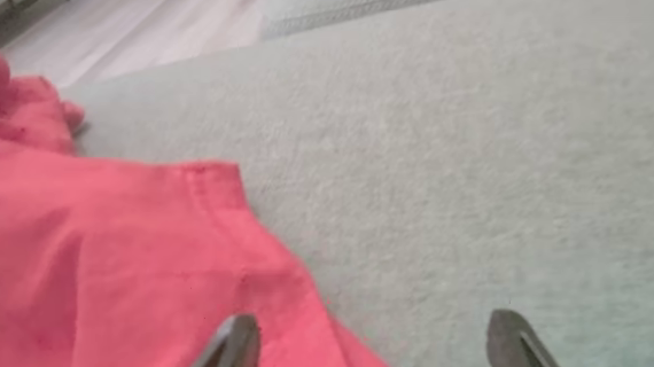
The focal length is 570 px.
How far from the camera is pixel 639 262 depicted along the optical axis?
13.0cm

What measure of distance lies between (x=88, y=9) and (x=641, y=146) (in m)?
2.819

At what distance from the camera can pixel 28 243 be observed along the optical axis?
0.494 ft

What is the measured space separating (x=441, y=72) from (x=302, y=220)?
96mm

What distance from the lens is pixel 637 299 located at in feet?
0.398

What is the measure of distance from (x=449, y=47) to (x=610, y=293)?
0.159 m

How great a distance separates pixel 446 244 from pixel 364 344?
41 mm

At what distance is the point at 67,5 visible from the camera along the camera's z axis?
287.6 centimetres

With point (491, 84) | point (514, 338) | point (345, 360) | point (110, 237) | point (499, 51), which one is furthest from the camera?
point (499, 51)

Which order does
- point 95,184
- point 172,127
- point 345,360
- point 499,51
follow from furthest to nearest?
point 172,127 → point 499,51 → point 95,184 → point 345,360

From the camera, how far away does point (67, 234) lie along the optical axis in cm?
14.6

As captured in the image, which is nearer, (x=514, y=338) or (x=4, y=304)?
(x=514, y=338)

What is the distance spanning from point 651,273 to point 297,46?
0.770 feet

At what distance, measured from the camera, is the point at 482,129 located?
19.4 cm

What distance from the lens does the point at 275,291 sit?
0.138m

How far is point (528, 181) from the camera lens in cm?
16.4

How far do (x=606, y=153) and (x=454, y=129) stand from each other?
5.1cm

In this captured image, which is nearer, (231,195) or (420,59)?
(231,195)

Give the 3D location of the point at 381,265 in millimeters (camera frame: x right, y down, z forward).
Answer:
(15, 23, 154)

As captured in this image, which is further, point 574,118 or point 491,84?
point 491,84

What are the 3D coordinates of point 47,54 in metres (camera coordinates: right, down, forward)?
(-1.008, -0.456, 2.219)

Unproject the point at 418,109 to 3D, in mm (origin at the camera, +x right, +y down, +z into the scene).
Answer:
(34, -27, 216)

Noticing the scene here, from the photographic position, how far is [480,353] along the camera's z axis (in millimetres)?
122
